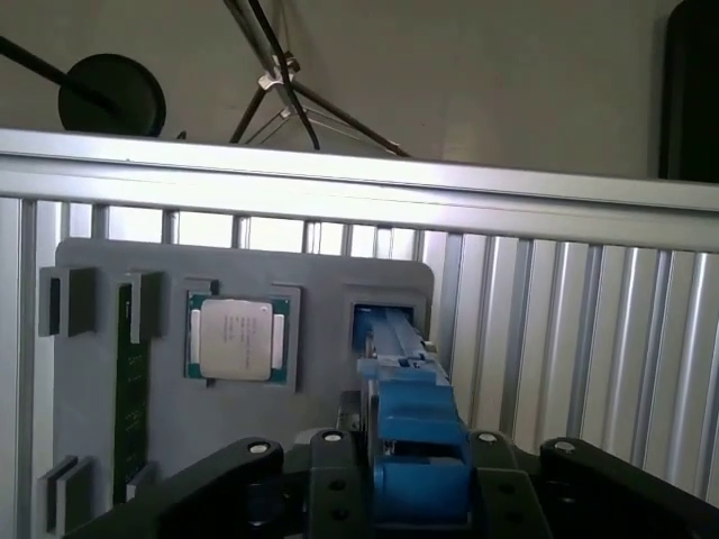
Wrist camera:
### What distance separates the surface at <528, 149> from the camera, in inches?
It's about 41.2 in away.

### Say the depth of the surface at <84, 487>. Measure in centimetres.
Maybe 24.0 cm.

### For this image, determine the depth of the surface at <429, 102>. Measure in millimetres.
1034 mm from the camera.

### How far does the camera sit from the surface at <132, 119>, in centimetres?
It's roughly 101.9 cm from the lens.

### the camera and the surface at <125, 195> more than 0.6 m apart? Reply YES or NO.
NO

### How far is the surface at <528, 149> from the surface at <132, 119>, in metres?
My estimate is 0.928 m.

